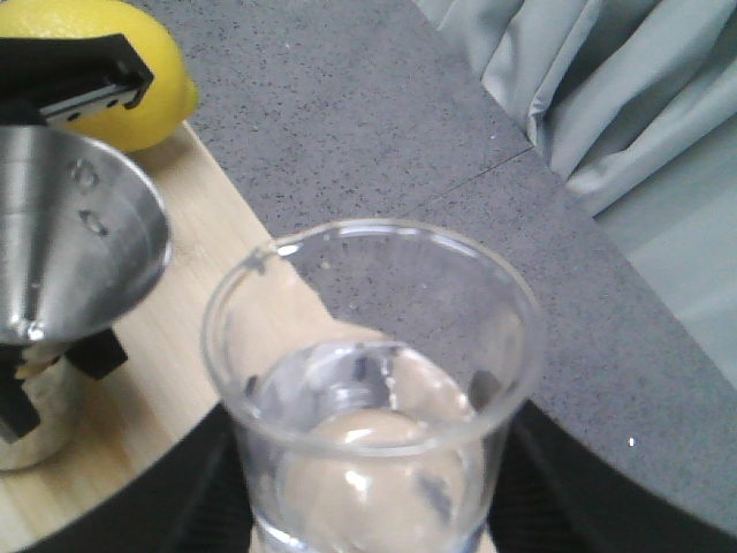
is the point at x=100, y=375 nearer to camera compared to the point at x=123, y=205
=> No
For my depth test, please say which of the point at x=460, y=221 and the point at x=70, y=164 is the farther object.
=> point at x=460, y=221
The point at x=81, y=281 — depth in metres? No need to be exact. Number only.
=> 0.13
Along the viewing direction, how far away is the point at x=624, y=440 in metres? No need to be exact. Number only.
=> 0.38
How far off is the point at x=81, y=281 from the point at x=223, y=391 in metres? No need to be exact. Number only.
=> 0.05
